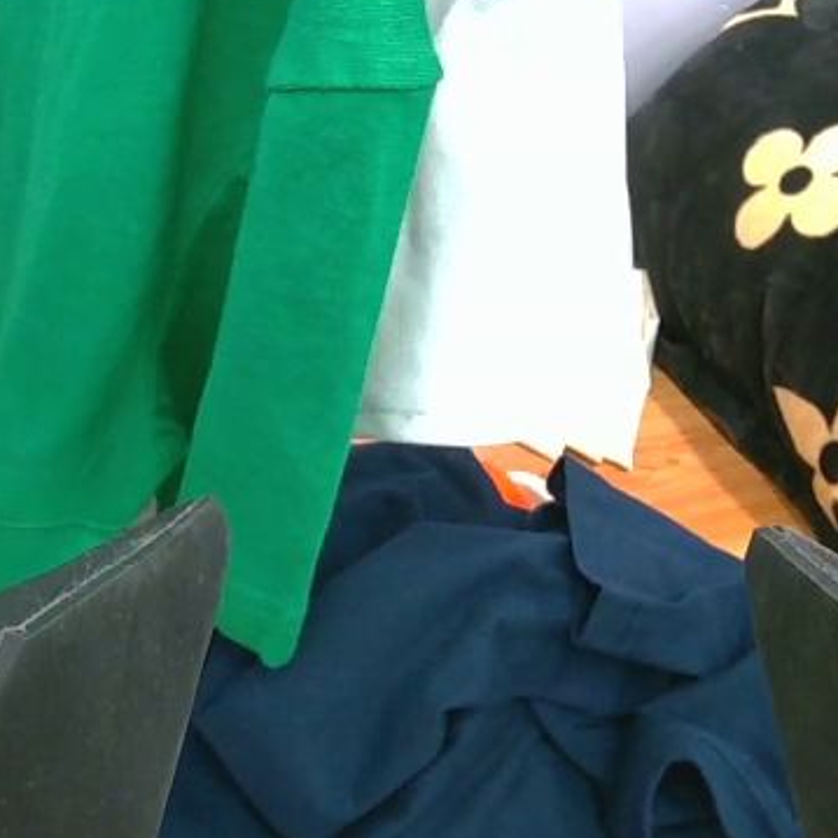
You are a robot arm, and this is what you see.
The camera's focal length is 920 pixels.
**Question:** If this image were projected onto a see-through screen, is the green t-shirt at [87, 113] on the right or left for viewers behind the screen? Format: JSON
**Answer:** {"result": "right"}

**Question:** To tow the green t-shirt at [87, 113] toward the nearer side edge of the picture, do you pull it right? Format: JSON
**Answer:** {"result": "no"}

